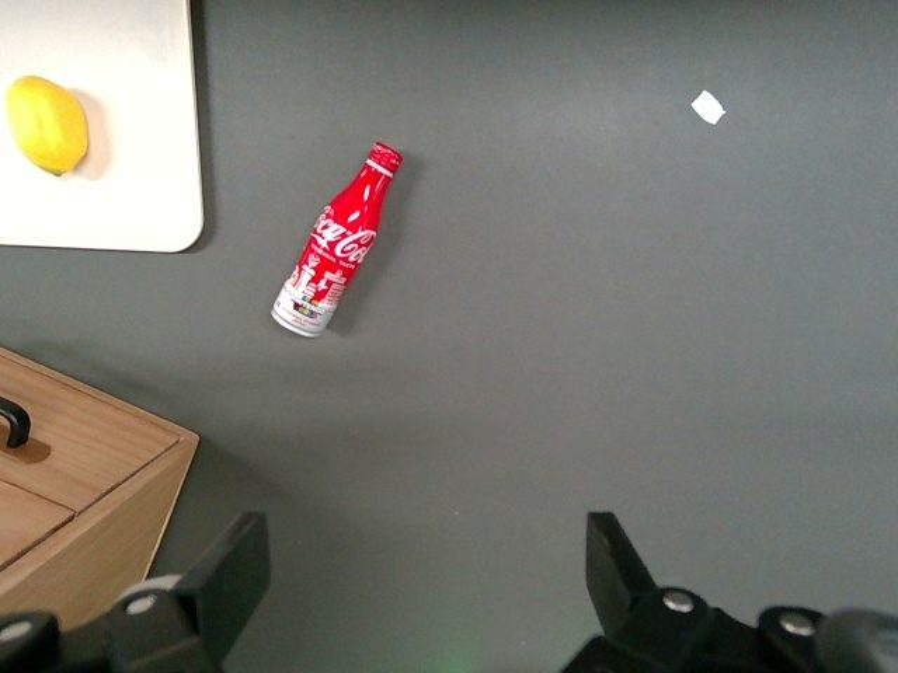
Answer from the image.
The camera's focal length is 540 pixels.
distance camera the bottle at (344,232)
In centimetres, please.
47.2 cm
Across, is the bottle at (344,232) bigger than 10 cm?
no
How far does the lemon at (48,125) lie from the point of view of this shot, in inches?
18.2 in
